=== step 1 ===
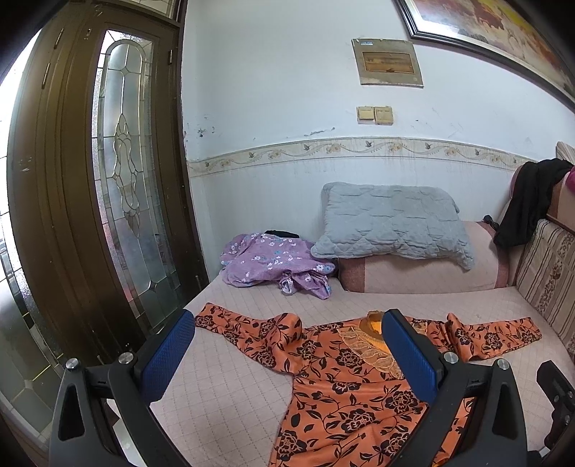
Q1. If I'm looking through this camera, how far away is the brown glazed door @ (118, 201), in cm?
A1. 76.1

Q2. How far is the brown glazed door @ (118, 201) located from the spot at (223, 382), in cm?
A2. 85.4

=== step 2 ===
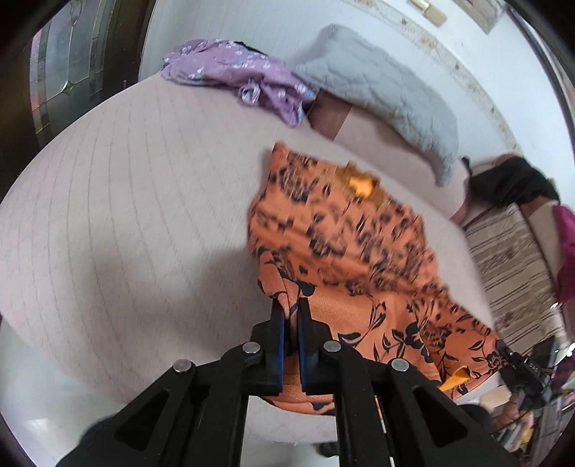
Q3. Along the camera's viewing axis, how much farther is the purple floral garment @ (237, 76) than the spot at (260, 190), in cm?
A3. 7.8

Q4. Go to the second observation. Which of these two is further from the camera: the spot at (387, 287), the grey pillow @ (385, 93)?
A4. grey pillow @ (385, 93)

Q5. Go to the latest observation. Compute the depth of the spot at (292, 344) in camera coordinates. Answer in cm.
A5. 10.0

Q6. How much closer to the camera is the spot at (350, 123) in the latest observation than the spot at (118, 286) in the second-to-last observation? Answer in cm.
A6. 15.8

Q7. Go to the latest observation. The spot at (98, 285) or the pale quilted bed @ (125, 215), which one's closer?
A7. spot at (98, 285)

